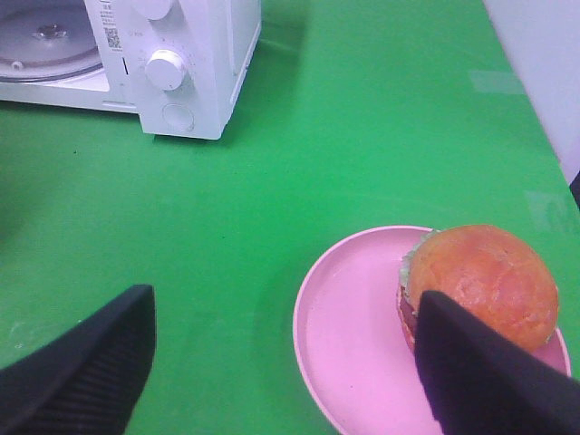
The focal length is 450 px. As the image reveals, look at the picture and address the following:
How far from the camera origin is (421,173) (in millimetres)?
510

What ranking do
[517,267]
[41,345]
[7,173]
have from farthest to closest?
[7,173] → [41,345] → [517,267]

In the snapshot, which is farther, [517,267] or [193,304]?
[193,304]

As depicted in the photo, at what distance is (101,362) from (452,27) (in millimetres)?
776

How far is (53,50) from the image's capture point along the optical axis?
547 millimetres

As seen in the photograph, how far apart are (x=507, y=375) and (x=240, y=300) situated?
33.3cm

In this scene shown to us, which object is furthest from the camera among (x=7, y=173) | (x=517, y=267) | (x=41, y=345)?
(x=7, y=173)

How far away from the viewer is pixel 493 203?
19.06 inches

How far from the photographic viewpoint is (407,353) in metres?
0.370

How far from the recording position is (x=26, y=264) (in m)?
0.418

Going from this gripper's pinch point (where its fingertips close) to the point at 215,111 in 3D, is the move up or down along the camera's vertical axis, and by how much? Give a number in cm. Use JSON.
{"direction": "up", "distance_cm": 12.8}

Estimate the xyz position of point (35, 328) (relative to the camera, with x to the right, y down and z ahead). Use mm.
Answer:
(-209, 105, 376)

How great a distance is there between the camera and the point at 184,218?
0.457 m

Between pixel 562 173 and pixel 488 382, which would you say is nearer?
pixel 488 382

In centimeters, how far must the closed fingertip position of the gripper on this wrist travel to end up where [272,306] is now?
28.1

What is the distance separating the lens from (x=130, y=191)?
0.480 metres

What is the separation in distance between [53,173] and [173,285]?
0.204m

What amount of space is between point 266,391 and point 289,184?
21.9 cm

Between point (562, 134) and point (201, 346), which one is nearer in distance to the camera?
point (201, 346)

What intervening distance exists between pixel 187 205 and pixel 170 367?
16.8 cm

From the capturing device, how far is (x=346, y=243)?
1.353 ft

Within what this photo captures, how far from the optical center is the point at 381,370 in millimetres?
359

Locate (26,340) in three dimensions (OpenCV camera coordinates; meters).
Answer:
(-0.213, 0.112, 0.369)

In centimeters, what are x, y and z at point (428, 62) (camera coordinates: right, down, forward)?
(20.0, -20.1, 66.2)

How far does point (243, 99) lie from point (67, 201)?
247 millimetres

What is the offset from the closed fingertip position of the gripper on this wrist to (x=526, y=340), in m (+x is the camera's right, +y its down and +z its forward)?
(0.142, 0.053, 0.157)

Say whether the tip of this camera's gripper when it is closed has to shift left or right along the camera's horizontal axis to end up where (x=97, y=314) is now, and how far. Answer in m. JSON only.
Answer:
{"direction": "left", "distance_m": 0.041}
